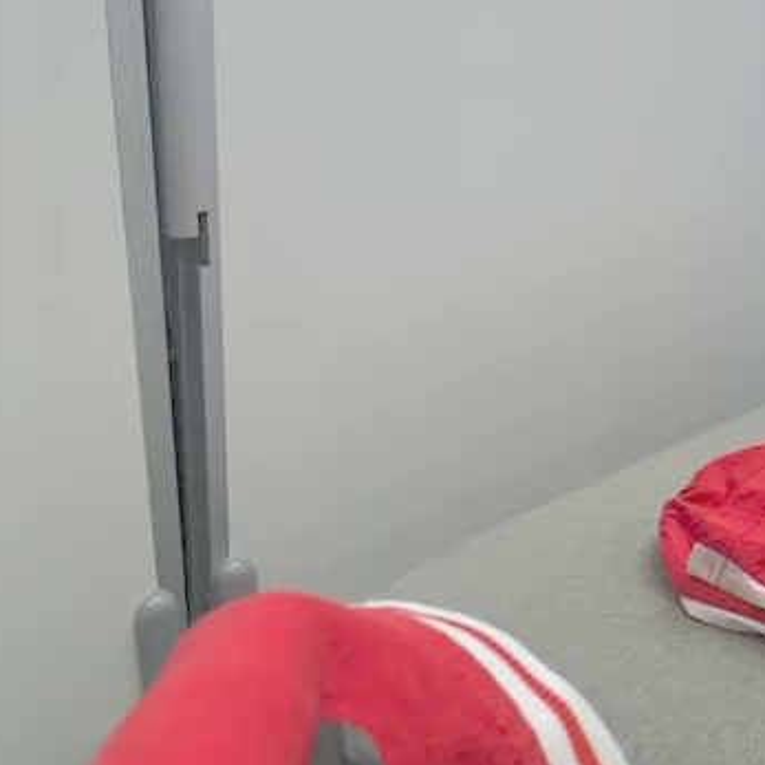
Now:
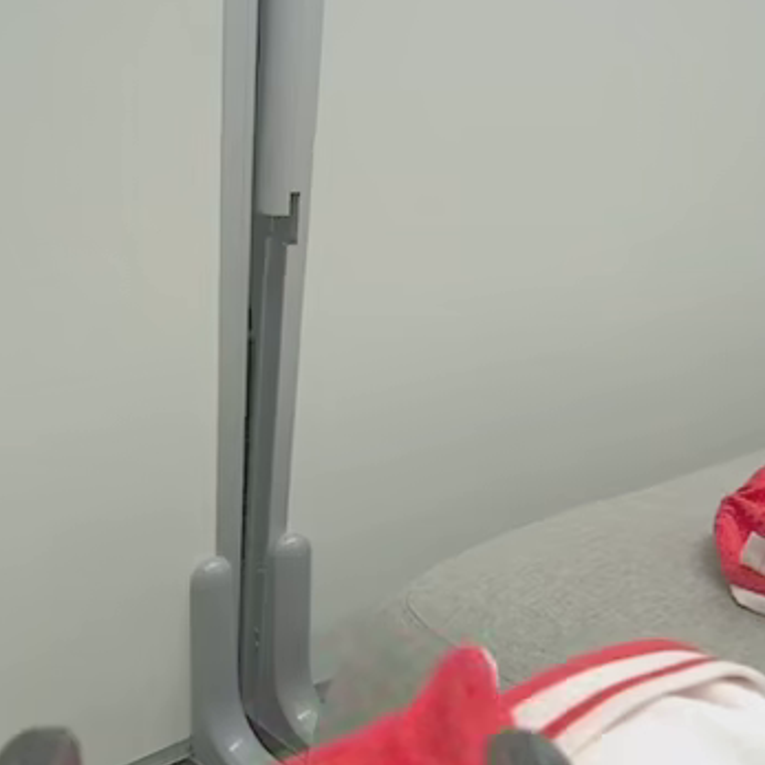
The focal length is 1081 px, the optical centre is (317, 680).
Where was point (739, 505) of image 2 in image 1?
[683, 510]
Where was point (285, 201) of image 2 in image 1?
[193, 222]
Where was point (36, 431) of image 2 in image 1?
out of view
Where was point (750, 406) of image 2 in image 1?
[692, 376]
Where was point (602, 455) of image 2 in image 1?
[547, 442]
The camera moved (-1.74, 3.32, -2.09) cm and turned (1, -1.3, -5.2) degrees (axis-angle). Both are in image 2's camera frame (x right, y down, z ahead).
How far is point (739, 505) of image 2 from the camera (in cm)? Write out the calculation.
In image 1: (683, 510)
Lens distortion: small
With the camera's turn undone = (683, 510) rotated by (-1, 1.3, 5.2) degrees = (723, 563)
Parallax in y = 563 - 505 = 58 px
Pixels from centre = 563 - 680 = -117 px
Depth = (focal length × move down - pixels from centre × move ahead) / parallax = (1081 × 3.32 - (-117) × (-2.09)) / 58 = (3588.92 - 244.53) / 58 = 3344.39 / 58 = 57.7 cm
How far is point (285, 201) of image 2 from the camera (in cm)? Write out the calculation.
In image 1: (193, 222)
Lens distortion: small
With the camera's turn undone = (193, 222) rotated by (-1, 1.3, 5.2) degrees = (259, 237)
Parallax in y = 237 - 201 = 36 px
Pixels from centre = 237 - 680 = -443 px
Depth = (focal length × move down - pixels from centre × move ahead) / parallax = (1081 × 3.32 - (-443) × (-2.09)) / 36 = (3588.92 - 925.87) / 36 = 2663.05 / 36 = 74.0 cm
